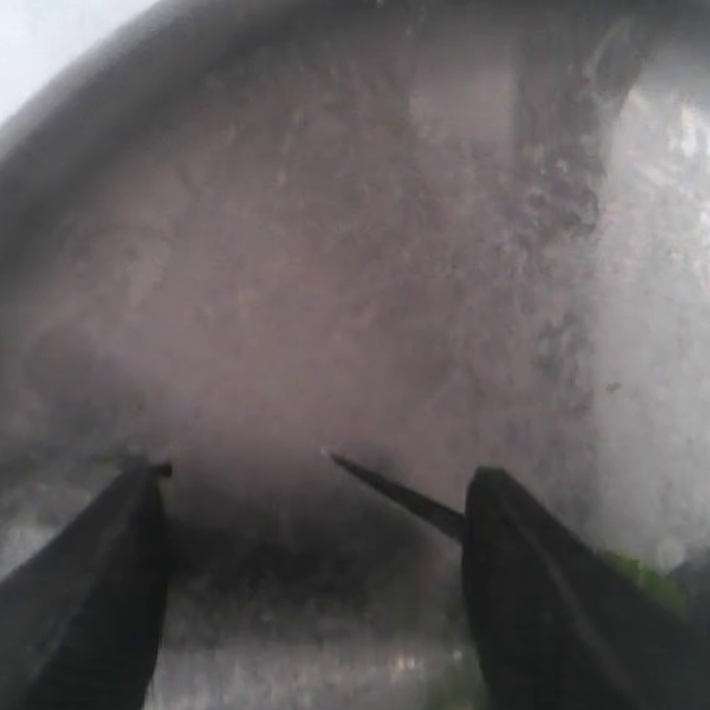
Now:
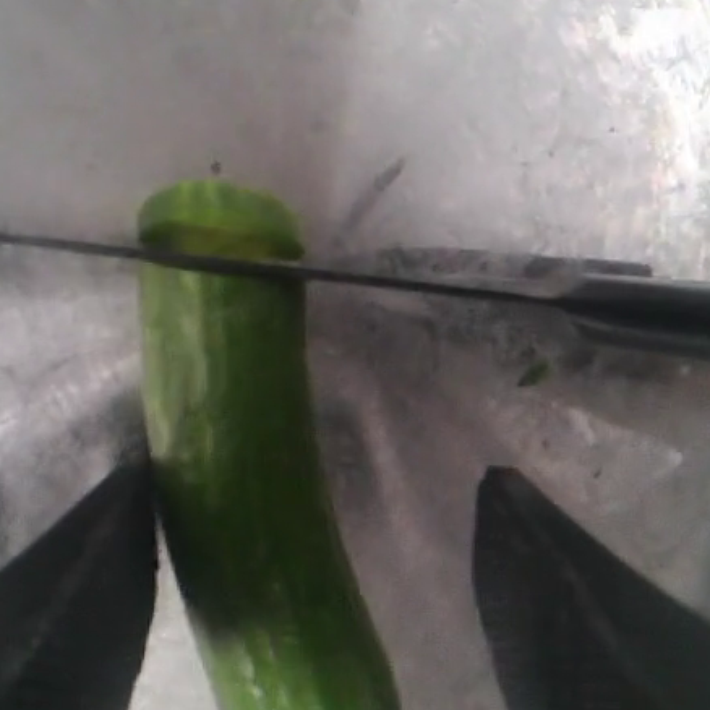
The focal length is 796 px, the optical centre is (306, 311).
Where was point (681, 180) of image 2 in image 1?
out of view
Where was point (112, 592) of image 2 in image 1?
on the gripper
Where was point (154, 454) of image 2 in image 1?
out of view
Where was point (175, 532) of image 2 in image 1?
moved
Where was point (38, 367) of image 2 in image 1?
[346, 686]
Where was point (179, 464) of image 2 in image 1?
out of view
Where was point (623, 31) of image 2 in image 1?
out of view
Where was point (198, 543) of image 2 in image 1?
moved
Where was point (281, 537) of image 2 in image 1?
out of view
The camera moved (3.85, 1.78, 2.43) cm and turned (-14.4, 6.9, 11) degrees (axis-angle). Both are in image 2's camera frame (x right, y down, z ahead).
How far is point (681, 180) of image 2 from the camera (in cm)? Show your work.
In image 1: out of view, so can't triangulate
Depth: about 16.6 cm
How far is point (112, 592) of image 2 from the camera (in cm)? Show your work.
In image 1: it moves with the camera, so can't triangulate
Depth: about 9.6 cm
